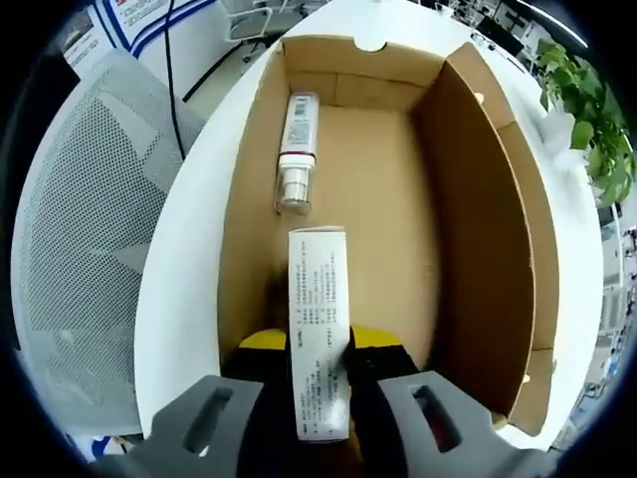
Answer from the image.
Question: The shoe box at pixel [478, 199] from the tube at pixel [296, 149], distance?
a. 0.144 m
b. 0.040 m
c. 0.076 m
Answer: a

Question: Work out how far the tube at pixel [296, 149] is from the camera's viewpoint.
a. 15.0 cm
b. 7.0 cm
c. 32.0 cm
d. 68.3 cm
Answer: a

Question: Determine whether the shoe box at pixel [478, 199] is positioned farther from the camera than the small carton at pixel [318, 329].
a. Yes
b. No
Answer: a

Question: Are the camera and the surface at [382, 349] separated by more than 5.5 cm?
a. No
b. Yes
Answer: b

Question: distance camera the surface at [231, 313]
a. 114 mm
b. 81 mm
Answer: b

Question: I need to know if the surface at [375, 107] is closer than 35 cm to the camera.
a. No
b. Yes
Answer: b

